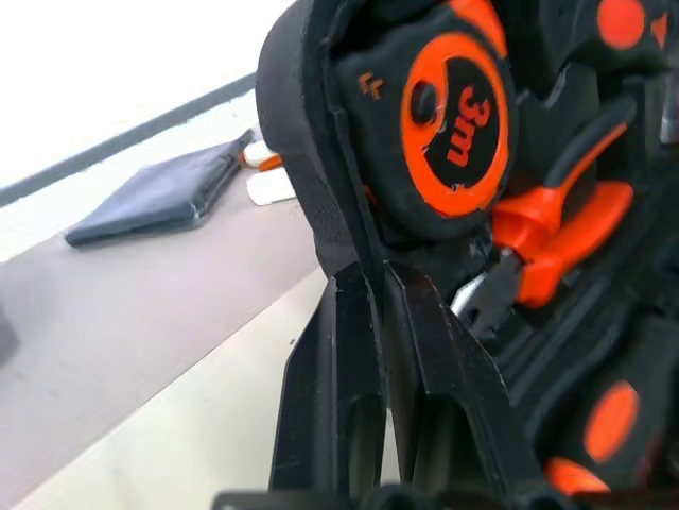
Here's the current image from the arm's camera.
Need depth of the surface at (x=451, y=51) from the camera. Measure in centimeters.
In camera coordinates, the surface at (x=451, y=51) has a depth of 9.3 centimeters.

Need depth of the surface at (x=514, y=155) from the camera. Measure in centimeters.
In camera coordinates, the surface at (x=514, y=155) has a depth of 11.6 centimeters.

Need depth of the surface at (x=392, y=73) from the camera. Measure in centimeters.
In camera coordinates, the surface at (x=392, y=73) has a depth of 8.5 centimeters.

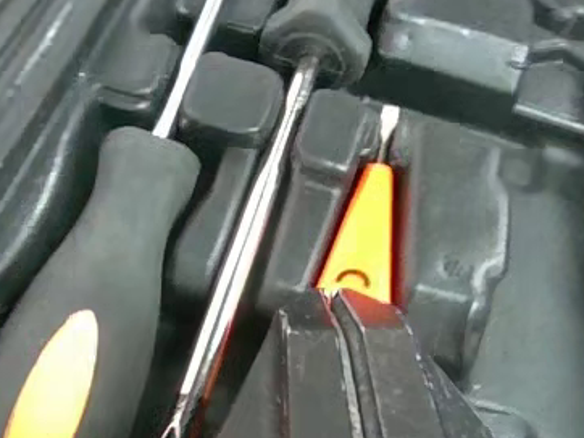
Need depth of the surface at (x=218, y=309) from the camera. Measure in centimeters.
In camera coordinates, the surface at (x=218, y=309) has a depth of 10.3 centimeters.

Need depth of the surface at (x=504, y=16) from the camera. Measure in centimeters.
In camera coordinates, the surface at (x=504, y=16) has a depth of 15.6 centimeters.

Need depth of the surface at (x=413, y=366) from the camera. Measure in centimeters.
In camera coordinates, the surface at (x=413, y=366) has a depth of 7.1 centimeters.

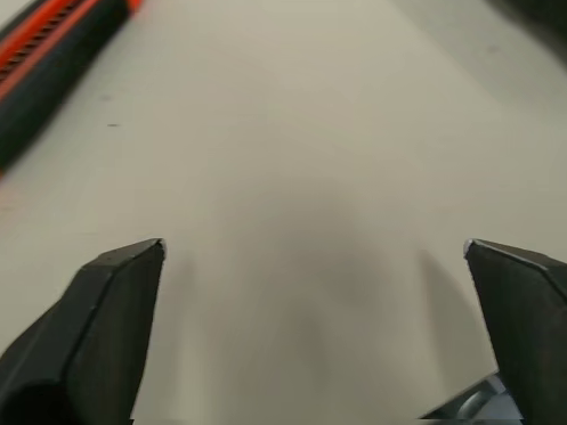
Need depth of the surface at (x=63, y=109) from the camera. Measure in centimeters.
In camera coordinates, the surface at (x=63, y=109) has a depth of 15.9 centimeters.

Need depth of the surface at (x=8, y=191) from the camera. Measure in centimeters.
In camera coordinates, the surface at (x=8, y=191) has a depth of 14.4 centimeters.

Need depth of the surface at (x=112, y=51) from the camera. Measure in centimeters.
In camera coordinates, the surface at (x=112, y=51) has a depth of 17.2 centimeters.

